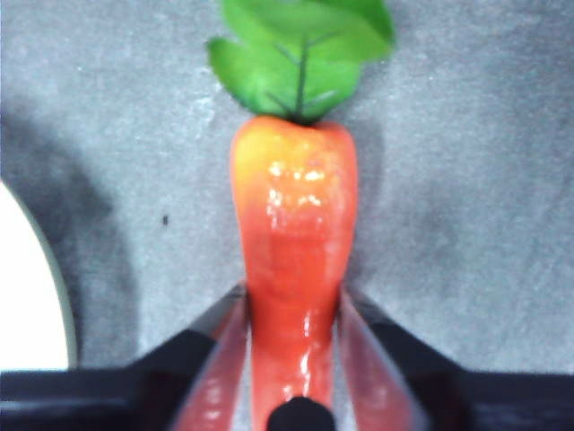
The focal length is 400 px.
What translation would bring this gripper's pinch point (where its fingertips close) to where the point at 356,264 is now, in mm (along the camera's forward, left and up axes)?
(11, -22, 8)

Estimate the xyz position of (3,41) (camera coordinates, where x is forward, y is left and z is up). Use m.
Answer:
(0.174, 0.126, 0.075)

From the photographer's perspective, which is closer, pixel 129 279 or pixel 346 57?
pixel 346 57

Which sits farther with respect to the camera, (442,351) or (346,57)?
(346,57)

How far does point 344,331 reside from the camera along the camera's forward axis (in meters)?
0.118

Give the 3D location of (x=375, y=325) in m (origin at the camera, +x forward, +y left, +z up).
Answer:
(0.101, -0.020, -0.028)

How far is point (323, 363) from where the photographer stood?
12.6 cm

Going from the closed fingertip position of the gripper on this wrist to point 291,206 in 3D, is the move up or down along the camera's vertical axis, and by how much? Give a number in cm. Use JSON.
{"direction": "up", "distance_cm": 2.8}

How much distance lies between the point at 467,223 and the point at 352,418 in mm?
79

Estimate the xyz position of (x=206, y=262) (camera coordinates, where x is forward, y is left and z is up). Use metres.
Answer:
(0.154, 0.033, -0.019)

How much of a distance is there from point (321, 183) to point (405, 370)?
5.6 cm

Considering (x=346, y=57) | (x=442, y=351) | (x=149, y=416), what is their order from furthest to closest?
(x=346, y=57), (x=442, y=351), (x=149, y=416)

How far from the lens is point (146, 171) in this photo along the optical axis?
0.525 ft

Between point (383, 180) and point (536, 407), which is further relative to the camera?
point (383, 180)

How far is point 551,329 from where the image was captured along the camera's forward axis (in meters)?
0.133

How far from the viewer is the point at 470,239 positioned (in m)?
0.139

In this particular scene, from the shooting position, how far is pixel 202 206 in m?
0.156

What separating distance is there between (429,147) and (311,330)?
75mm

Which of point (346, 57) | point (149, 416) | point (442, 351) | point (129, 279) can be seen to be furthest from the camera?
point (129, 279)

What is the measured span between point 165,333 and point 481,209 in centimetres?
10.8

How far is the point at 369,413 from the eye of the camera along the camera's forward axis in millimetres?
96

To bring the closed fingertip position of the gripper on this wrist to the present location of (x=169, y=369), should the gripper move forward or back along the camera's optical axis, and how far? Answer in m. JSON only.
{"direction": "back", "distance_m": 0.054}

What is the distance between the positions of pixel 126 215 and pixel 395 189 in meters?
0.104

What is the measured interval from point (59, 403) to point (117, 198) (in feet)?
0.356

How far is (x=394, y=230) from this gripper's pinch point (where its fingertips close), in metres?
0.042

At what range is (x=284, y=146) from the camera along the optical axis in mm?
118

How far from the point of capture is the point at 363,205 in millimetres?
145
